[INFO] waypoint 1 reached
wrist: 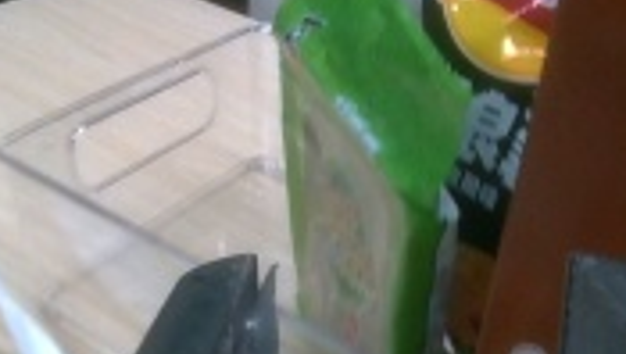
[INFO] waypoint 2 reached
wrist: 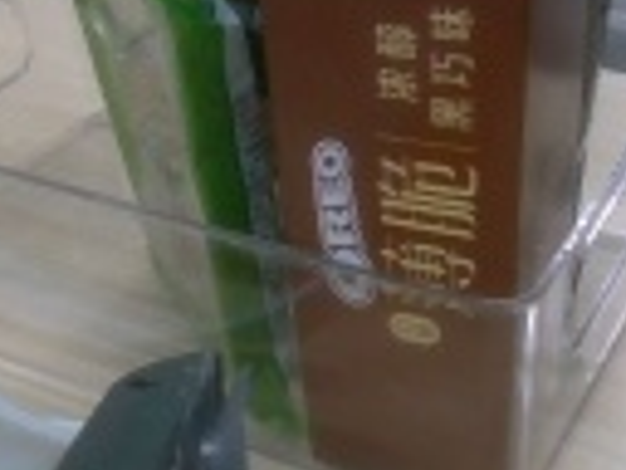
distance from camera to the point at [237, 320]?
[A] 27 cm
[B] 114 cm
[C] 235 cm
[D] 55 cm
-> [A]
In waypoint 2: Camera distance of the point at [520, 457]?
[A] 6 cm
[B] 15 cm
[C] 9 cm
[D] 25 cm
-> [D]
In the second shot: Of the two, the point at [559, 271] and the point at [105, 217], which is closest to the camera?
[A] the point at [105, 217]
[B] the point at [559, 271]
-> [B]
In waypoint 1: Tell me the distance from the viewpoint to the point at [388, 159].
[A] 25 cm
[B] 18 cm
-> [B]
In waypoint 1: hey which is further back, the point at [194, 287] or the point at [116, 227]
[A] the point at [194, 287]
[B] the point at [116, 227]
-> [B]
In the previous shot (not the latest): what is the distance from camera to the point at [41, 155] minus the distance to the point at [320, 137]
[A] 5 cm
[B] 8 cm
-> [B]
